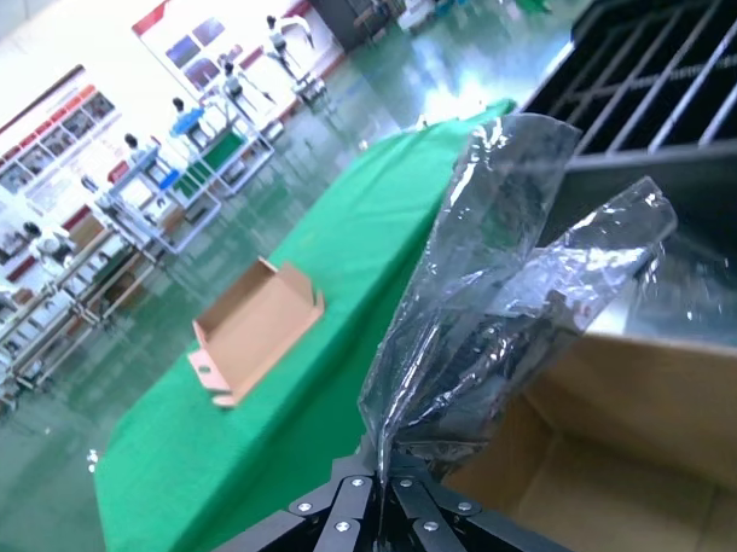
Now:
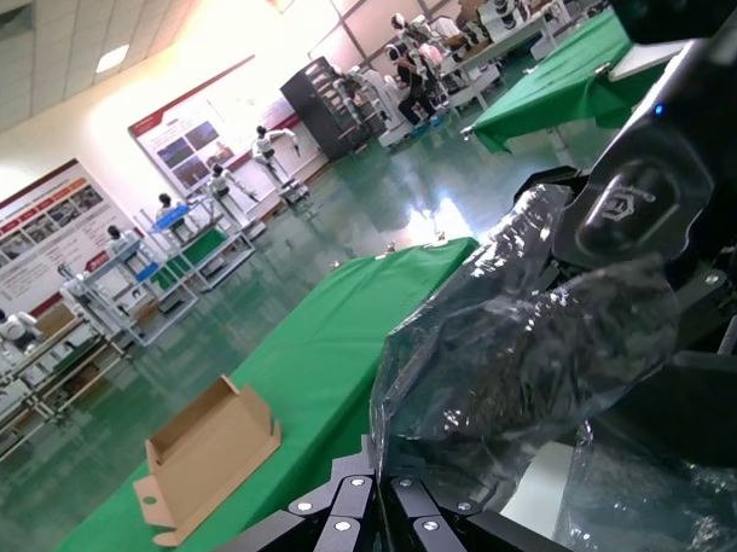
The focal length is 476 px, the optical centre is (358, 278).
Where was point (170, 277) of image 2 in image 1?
[193, 184]
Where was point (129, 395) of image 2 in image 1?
[166, 301]
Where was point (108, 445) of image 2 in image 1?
[152, 345]
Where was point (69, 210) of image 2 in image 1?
[83, 120]
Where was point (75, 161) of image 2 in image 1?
[81, 67]
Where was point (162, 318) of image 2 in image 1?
[189, 226]
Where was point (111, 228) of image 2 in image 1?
[128, 137]
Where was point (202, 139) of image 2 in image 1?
[209, 35]
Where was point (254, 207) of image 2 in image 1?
[270, 106]
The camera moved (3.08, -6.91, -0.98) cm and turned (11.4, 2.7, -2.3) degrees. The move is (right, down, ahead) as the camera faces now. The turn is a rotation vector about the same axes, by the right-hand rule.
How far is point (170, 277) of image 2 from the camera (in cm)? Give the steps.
Same point in image 1: (193, 184)
Lens distortion: small
Without the rotation = (193, 184) rotated by (-11.4, -2.7, 2.3) degrees = (173, 272)
Disparity in y = 272 - 277 = -5 px, too small to triangulate
Depth by eye ≈ 649.9 cm
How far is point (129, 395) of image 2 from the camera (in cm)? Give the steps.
Same point in image 1: (166, 301)
Lens distortion: small
Without the rotation = (166, 301) rotated by (-11.4, -2.7, 2.3) degrees = (131, 391)
Disparity in y = 391 - 395 = -4 px, too small to triangulate
Depth by eye ≈ 495.7 cm
